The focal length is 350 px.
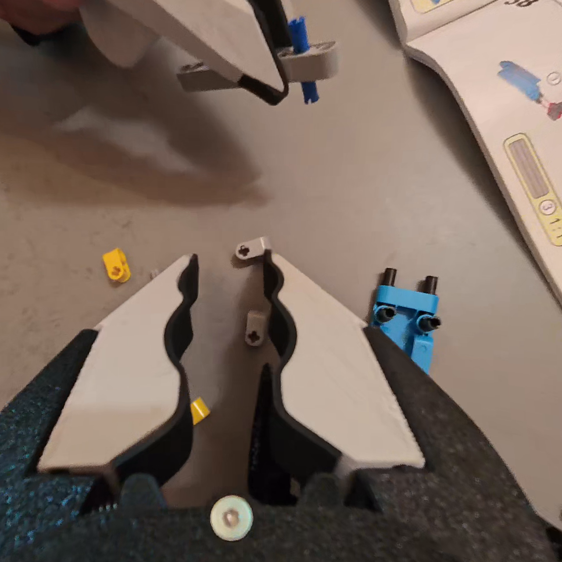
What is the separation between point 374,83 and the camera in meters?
0.175

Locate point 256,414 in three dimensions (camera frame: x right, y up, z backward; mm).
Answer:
(-12, -58, -149)

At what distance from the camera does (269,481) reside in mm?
144

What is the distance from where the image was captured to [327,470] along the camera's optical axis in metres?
0.067

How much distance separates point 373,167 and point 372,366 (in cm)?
11.0

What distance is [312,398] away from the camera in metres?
0.075

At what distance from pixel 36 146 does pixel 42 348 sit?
107 mm

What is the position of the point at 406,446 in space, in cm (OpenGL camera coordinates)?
(2.2, -3.1, -6.8)

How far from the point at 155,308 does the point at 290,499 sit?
0.334ft

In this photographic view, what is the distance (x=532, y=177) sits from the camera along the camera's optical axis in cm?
15.7

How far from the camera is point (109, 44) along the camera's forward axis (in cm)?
12.9

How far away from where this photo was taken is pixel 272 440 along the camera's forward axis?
78mm

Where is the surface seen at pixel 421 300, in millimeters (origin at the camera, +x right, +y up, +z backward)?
(54, -9, -149)

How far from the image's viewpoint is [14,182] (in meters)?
0.171

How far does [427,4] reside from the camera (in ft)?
0.559
